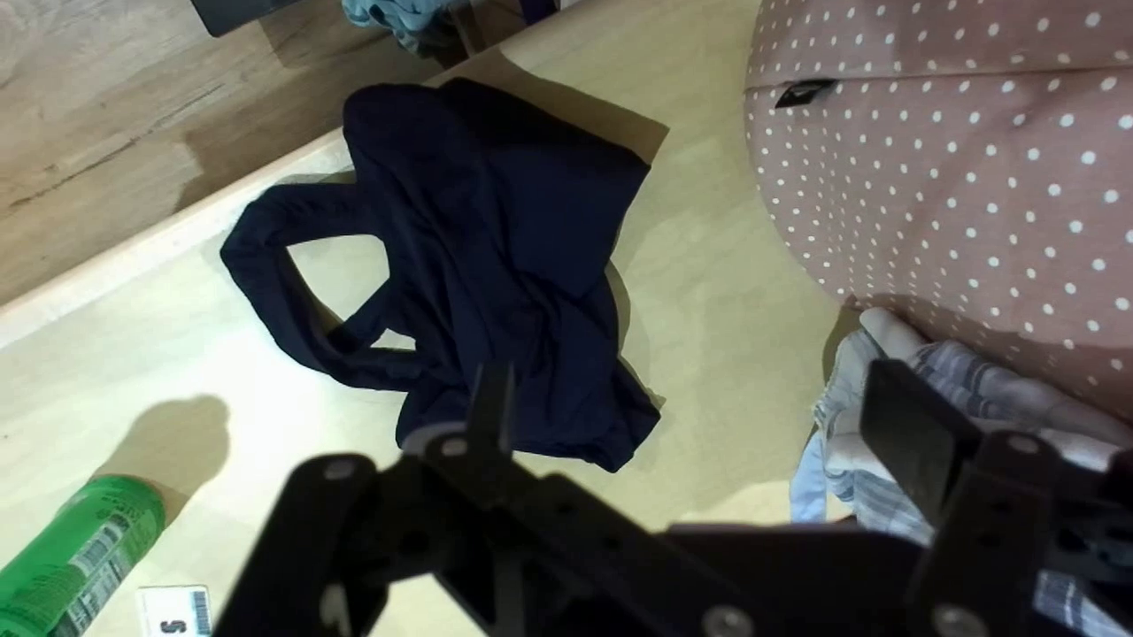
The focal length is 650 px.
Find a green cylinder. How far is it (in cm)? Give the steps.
Position in the image: (88, 549)
Edges: (41, 533), (114, 591)
Apparent size = sqrt((114 - 41)^2 + (591 - 533)^2) = 93 px
True size: about 5.9 cm
Distance from the camera = focal length * true size / apparent size = 650 * 5.9 / 93 = 41.2 cm
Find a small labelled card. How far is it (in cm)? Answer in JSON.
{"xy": [175, 610], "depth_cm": 53.7}
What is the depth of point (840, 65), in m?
0.346
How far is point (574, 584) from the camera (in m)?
0.081
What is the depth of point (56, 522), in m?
0.437
